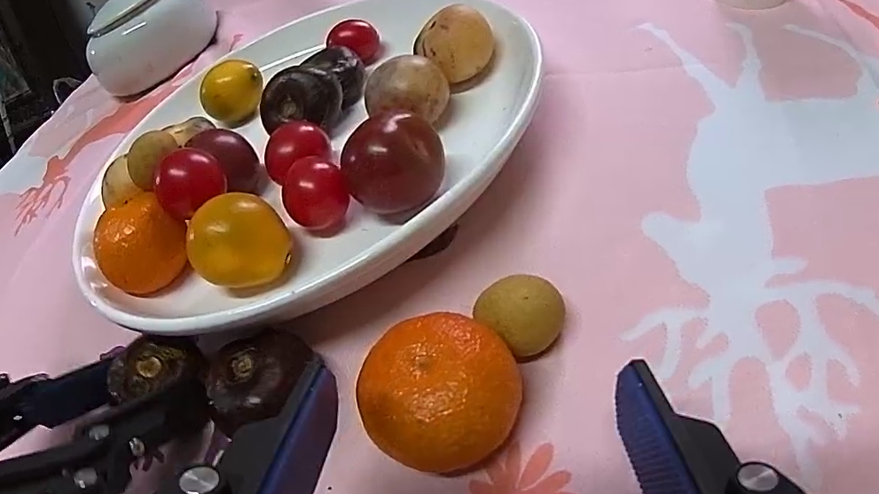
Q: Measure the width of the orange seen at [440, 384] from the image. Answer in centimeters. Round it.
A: 4 centimeters.
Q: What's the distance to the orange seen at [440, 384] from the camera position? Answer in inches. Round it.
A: 5 inches.
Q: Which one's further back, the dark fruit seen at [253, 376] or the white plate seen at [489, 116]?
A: The white plate.
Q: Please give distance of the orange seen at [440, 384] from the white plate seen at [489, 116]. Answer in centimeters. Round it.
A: 15 centimeters.
